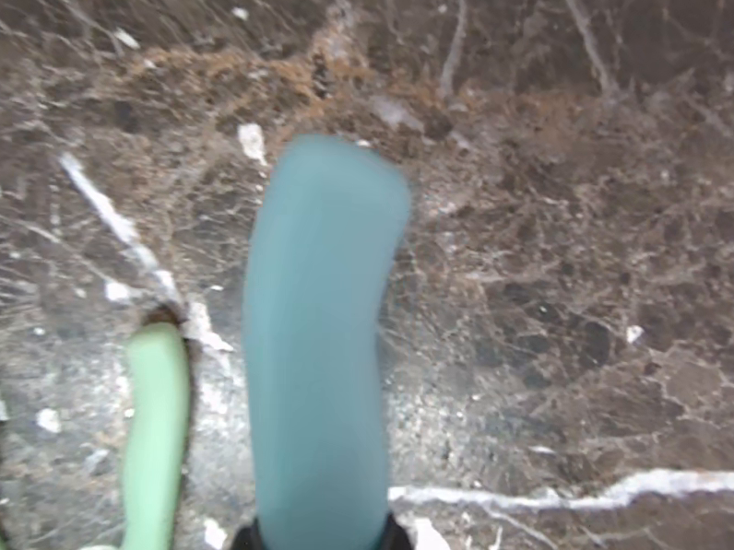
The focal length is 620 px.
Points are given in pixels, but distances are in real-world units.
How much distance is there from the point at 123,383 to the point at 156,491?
33mm

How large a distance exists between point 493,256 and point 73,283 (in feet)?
0.424

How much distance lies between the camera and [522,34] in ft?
0.551

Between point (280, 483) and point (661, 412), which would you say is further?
point (661, 412)

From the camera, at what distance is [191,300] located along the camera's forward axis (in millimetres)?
189

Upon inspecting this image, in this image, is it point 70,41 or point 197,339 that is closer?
point 70,41

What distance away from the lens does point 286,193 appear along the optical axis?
0.073 meters

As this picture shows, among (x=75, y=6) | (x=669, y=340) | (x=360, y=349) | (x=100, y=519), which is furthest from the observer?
(x=100, y=519)

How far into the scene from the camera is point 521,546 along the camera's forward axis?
8.27 inches

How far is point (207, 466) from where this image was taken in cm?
20.5

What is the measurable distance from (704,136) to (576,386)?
7.5cm

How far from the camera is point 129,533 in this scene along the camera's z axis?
202mm

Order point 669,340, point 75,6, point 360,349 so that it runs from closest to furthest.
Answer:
point 360,349 < point 75,6 < point 669,340

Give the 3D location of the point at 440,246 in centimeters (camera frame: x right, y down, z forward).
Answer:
(2.0, -0.9, 18.4)

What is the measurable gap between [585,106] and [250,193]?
97mm

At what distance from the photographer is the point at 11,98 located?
0.569ft

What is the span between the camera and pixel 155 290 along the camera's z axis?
7.43 inches

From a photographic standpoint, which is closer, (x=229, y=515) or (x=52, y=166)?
(x=52, y=166)

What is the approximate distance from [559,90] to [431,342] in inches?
3.02

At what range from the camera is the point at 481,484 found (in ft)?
0.670

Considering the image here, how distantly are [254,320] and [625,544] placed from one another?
0.573ft

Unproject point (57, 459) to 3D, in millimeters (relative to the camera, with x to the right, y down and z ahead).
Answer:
(-104, 57, 205)

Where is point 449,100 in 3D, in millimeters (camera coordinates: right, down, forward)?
(22, -46, 173)
